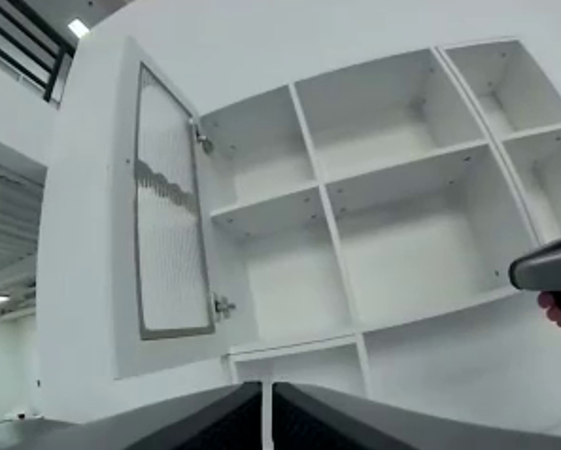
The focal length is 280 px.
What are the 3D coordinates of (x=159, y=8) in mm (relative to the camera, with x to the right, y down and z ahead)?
(-731, -1380, 1492)

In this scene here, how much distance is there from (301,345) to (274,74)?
977 millimetres

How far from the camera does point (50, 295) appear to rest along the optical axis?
103.8 cm

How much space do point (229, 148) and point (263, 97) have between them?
0.227 m

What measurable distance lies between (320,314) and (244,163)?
0.546m

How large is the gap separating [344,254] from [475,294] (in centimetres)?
37.4

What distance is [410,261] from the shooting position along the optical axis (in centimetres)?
74.2

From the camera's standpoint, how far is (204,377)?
0.782 meters

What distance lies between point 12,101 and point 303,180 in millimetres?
1580

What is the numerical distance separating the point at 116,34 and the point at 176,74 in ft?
2.847

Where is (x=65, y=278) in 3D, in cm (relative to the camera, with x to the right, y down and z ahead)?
(-93.9, 22.1, 103.8)

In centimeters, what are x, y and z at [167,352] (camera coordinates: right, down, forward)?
(-16.7, 18.8, 37.6)

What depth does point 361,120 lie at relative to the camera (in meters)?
0.898

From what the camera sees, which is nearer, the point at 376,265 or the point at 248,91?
the point at 376,265

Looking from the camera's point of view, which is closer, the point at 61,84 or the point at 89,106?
the point at 89,106

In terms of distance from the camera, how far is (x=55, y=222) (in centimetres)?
115.3

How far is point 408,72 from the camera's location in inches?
28.75

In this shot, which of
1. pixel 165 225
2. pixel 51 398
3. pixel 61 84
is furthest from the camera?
pixel 61 84

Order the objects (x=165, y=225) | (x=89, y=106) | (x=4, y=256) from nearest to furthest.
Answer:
(x=165, y=225) → (x=89, y=106) → (x=4, y=256)

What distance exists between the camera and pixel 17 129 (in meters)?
1.128

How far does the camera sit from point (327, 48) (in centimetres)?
103.6

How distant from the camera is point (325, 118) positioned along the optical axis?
33.99 inches

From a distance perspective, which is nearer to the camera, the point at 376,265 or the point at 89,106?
the point at 376,265
